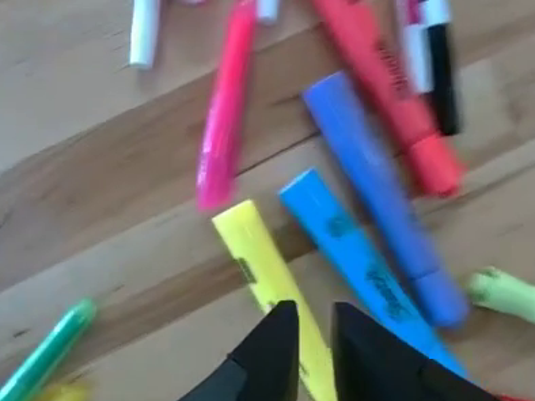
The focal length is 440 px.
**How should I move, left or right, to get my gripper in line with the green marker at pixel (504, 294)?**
Right

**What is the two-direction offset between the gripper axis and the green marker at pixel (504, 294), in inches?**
3.6 inches to the right and 1.2 inches down

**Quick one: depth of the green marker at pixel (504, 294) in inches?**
7.8 inches

